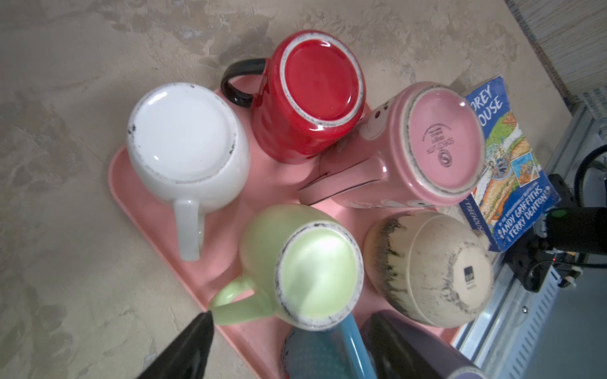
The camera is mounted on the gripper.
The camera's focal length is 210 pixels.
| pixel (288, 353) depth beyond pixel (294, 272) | 0.082 m. |
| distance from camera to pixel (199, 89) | 0.117 m. |
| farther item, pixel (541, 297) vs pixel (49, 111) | Pixel (541, 297). |
